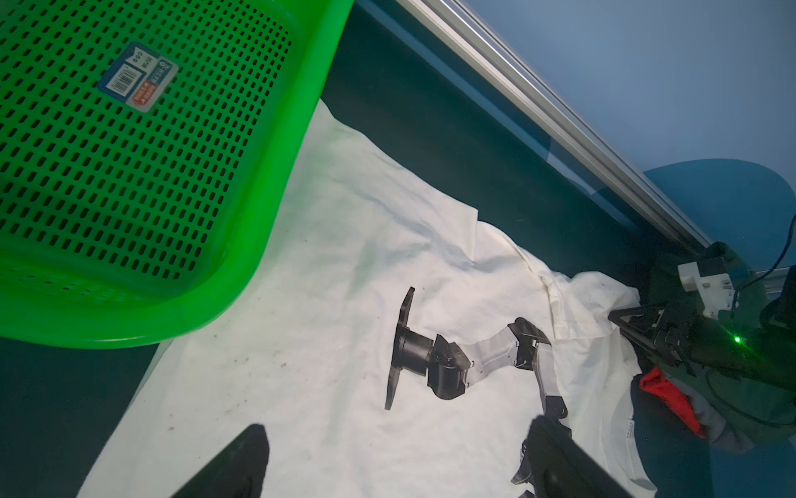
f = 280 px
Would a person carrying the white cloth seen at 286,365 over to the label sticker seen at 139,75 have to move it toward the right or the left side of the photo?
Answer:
left
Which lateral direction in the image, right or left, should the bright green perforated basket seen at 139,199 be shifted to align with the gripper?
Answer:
right
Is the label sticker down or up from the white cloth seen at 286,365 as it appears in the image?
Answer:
up
